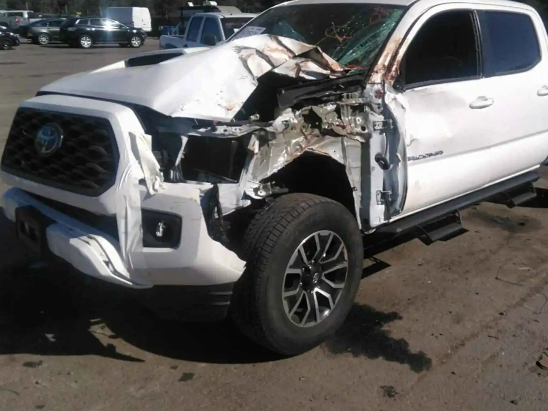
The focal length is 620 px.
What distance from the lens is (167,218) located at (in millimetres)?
3057

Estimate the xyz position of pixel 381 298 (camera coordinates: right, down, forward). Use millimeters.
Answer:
(748, 647, 4300)

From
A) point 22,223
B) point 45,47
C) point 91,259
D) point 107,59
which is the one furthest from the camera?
point 45,47

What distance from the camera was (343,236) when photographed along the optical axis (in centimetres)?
356

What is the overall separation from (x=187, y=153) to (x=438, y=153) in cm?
179

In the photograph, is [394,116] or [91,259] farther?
[394,116]

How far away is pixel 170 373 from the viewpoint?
11.2 feet

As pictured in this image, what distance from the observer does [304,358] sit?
3581 mm

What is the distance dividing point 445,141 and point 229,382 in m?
2.11

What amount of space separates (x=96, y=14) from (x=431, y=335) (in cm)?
6294

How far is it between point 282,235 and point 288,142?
494 mm

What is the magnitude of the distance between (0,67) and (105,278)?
20.4m

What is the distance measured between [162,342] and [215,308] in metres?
0.73

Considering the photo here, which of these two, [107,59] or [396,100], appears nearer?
[396,100]

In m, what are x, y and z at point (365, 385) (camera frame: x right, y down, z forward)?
(0.49, 0.96, 3.31)

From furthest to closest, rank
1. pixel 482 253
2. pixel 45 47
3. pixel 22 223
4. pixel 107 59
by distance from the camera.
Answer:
pixel 45 47 > pixel 107 59 > pixel 482 253 > pixel 22 223

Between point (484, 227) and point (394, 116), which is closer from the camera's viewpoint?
point (394, 116)

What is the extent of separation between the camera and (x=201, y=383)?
3.33m

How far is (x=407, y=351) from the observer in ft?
11.9

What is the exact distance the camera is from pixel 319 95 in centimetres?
344

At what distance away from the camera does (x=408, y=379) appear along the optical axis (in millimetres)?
3368

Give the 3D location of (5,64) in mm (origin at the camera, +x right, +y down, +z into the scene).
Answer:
(-9467, -4974, 22203)

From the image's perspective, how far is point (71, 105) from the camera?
3.49 meters
